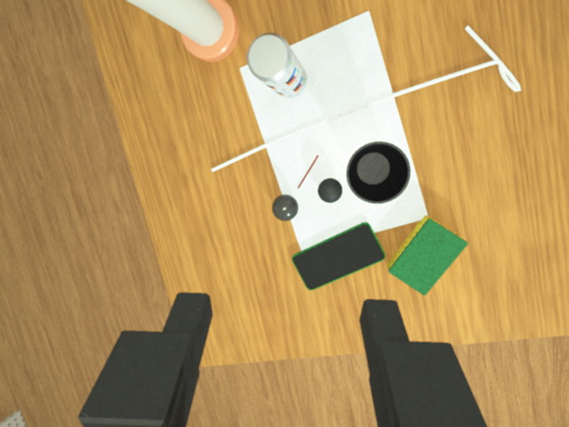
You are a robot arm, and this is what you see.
Of the can near x=276, y=65 and the sponge near x=426, y=255, which lies nearer to the camera? the can
Say the depth of the surface at x=267, y=10. Use cm. approx. 49.2 cm
Depth estimate for the ball near x=330, y=190, please. Use cm. approx. 48.2 cm
